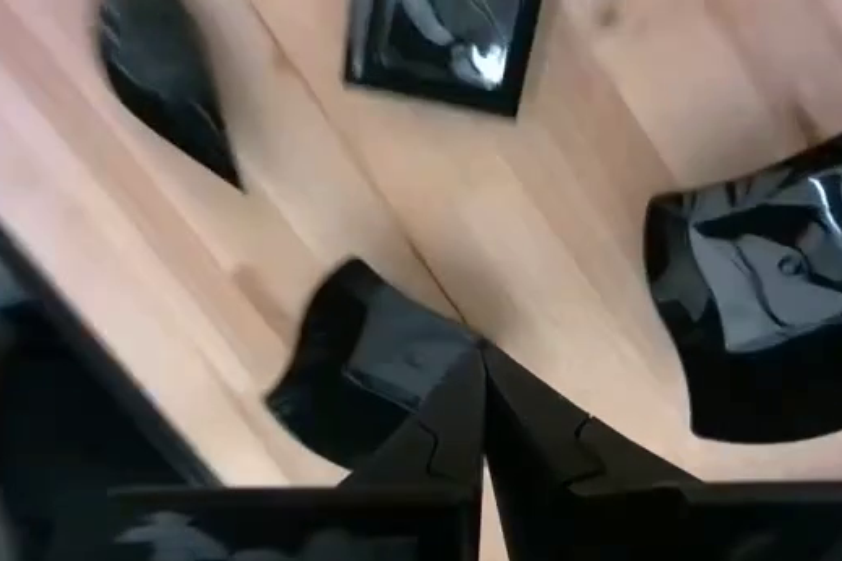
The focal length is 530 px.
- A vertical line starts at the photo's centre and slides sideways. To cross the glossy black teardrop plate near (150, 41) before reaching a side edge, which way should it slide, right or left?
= left
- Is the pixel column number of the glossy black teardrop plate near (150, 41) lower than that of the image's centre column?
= yes
